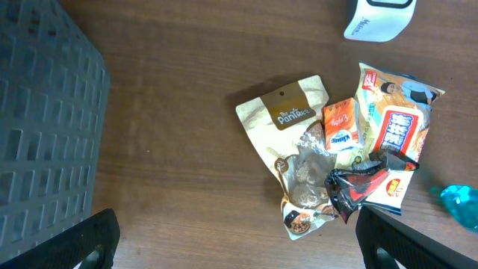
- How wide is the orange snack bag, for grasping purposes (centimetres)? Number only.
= 4.6
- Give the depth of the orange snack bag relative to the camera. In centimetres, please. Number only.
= 35.1
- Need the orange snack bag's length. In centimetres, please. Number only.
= 7.2
